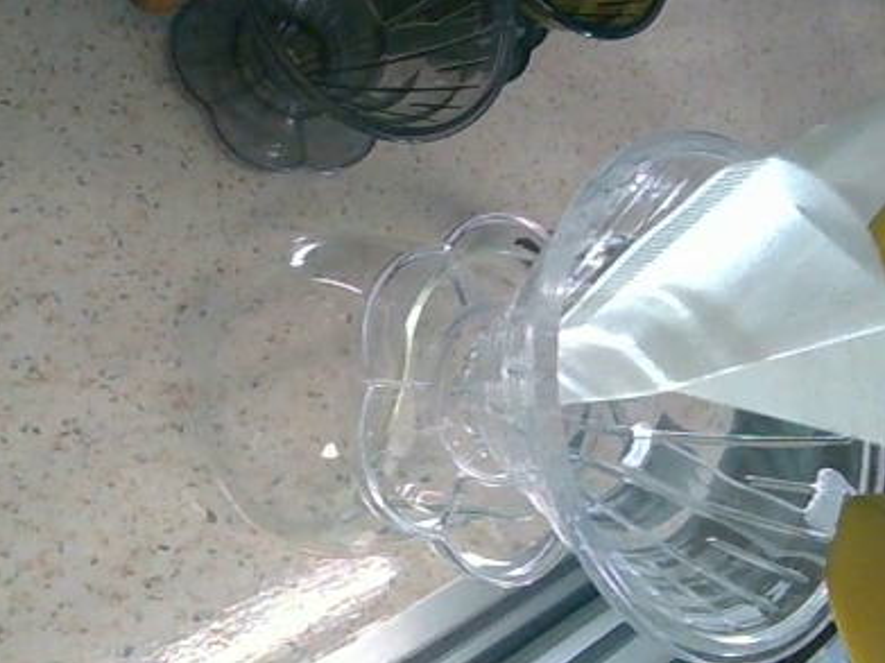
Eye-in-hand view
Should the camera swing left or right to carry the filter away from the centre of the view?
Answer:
Left.
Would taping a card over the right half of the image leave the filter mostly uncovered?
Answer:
No.
